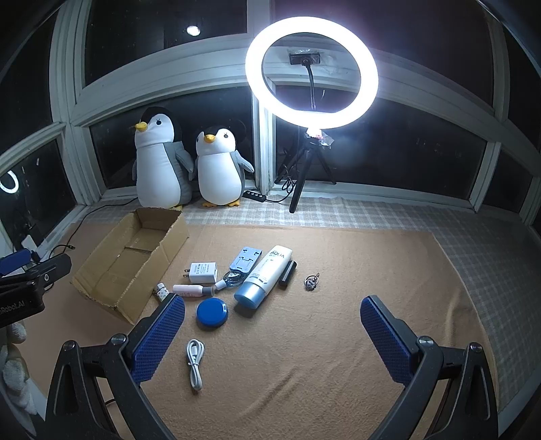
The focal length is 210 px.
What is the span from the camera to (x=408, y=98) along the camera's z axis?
0.39 meters

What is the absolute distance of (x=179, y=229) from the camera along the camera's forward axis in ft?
1.36

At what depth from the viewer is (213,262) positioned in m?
0.37

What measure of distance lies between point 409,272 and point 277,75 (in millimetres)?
534

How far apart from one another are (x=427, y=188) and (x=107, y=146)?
47.42 inches

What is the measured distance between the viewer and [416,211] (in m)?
0.56

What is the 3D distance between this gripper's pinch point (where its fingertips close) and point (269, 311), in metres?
0.21

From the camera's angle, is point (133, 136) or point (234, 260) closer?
point (234, 260)

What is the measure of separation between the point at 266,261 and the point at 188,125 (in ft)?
1.54

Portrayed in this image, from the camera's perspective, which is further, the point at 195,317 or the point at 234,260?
the point at 234,260

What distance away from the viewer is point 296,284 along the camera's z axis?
360 millimetres

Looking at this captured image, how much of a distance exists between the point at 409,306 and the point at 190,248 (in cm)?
45.7

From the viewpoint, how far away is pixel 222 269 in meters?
0.39

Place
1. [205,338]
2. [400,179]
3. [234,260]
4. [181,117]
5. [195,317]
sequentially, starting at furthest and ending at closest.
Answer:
[400,179] → [181,117] → [234,260] → [195,317] → [205,338]

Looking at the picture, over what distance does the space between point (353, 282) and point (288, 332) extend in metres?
0.15

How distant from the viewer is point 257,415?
0.19 meters

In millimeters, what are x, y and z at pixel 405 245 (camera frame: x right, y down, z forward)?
(322, 26, 431)

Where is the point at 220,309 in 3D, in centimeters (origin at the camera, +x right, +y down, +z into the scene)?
(-7.9, 11.5, 30.6)

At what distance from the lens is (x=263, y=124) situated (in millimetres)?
478

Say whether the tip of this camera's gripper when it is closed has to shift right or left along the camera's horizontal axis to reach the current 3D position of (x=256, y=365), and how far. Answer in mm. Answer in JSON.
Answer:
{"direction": "left", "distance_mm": 22}

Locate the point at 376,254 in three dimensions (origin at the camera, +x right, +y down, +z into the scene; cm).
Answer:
(22.6, 4.2, 41.3)

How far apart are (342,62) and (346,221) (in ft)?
1.33

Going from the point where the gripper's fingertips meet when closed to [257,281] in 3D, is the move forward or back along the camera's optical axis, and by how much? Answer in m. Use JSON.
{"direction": "forward", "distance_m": 0.200}

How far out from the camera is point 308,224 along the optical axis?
497 millimetres

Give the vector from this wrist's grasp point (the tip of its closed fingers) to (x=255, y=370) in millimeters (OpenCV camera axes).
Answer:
(-24, 149, 114)

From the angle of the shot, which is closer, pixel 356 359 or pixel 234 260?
pixel 356 359

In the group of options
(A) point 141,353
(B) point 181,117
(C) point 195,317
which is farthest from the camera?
(B) point 181,117
